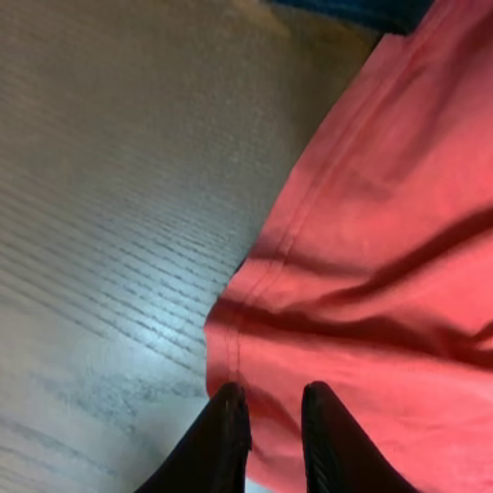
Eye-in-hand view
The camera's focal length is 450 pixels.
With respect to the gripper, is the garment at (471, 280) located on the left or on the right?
Right.
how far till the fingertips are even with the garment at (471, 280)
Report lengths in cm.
Approx. 13.5 cm.
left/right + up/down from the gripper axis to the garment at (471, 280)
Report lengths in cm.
Right: 10.5 cm, down: 4.8 cm.
